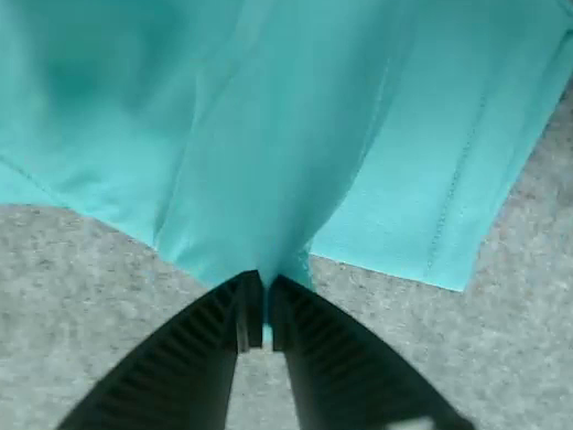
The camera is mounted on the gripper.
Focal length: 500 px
Seen from the camera, pixel [179, 47] lies at a depth of 163 mm.
Seen from the camera, of pixel [214, 131] and pixel [391, 285] the further one is pixel [391, 285].
Pixel [214, 131] and pixel [391, 285] are 100 mm apart.
The camera is separated from pixel [397, 247] by 203 mm.
Of pixel [10, 417] and pixel [116, 200], the more remote from the camera is pixel [10, 417].
Along the camera's viewing axis, pixel [191, 212] is 179 mm out.
